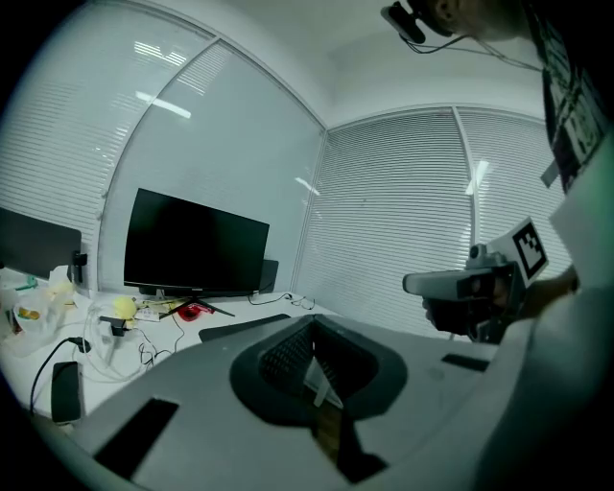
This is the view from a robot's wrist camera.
I'd like the distance from the camera to the black monitor at [197, 242]. Measure in cm. Roughly is fine. Reply in plain English. 52cm from the camera.
Can you tell how far the spot at pixel [343, 144] is from the camera? Measure in cm. Roughly is fine. Reply in plain English. The camera is 119cm from the spot at pixel [343, 144].
how far away is the black monitor at [197, 242] from the spot at pixel [343, 144]
Measure in cm. Roughly is fine. Reply in plain English. My estimate is 140cm.
Need depth of the spot at pixel [268, 119] from the camera. Measure in cm. Roughly is fine. Reply in plain English. 84cm.
Guess how far the spot at pixel [290, 259] is from the lens. Measure in cm. Roughly is fine. Reply in plain English. Around 123cm.
which one is more distant the spot at pixel [405, 215] or the spot at pixel [437, 291]
Reply in plain English. The spot at pixel [405, 215] is the more distant one.
Camera-to-spot at pixel [255, 217] range? Measure in cm. Roughly is fine. Reply in plain English. It's about 92cm away.
camera to the spot at pixel [383, 117] distance pls
Measure in cm. Roughly is fine. Reply in plain English. Maybe 96cm.
